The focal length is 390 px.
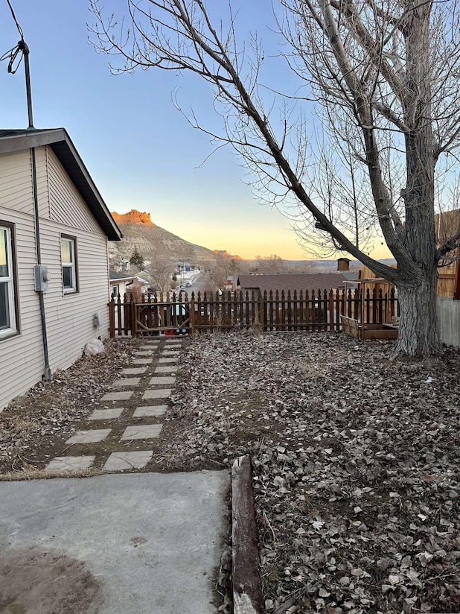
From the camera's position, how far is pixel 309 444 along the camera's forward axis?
3541mm

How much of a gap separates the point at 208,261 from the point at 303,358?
71.7 metres

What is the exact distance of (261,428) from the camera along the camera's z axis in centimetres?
389

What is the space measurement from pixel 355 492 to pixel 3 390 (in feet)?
14.2

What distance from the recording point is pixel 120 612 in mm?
1809

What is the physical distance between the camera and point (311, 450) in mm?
3414

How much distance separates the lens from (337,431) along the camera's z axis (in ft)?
12.4

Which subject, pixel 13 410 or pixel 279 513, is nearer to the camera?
pixel 279 513

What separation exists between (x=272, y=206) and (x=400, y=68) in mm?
2470

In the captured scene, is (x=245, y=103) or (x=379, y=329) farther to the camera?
(x=379, y=329)

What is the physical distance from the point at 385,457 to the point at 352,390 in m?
1.81

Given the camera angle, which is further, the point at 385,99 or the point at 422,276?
the point at 422,276

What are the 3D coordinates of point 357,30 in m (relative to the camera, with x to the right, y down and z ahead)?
(1.59, -3.45, 4.82)

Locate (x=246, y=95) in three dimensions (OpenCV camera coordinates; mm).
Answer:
(216, -2720, 4979)

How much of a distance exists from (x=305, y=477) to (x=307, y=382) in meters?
2.46

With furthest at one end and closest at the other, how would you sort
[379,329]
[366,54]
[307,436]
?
1. [379,329]
2. [366,54]
3. [307,436]

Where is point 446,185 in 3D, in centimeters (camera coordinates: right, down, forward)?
(362, -202, 645)

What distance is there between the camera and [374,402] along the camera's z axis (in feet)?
14.7

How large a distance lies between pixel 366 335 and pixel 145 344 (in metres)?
5.38

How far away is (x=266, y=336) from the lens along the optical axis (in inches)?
394

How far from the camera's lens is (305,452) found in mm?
3375

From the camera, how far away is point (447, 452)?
3229 mm

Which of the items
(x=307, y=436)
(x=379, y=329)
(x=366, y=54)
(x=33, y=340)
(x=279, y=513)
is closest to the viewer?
(x=279, y=513)
